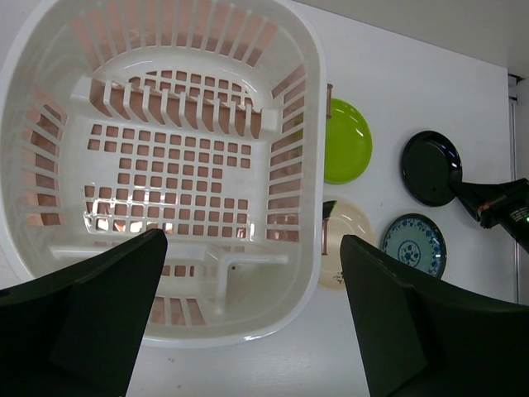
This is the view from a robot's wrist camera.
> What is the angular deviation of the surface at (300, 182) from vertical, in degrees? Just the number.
5
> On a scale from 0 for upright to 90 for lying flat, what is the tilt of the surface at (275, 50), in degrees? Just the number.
4
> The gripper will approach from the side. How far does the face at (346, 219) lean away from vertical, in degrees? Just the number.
87
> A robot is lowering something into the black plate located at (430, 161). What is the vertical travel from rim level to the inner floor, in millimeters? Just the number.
12
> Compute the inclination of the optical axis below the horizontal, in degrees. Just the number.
70
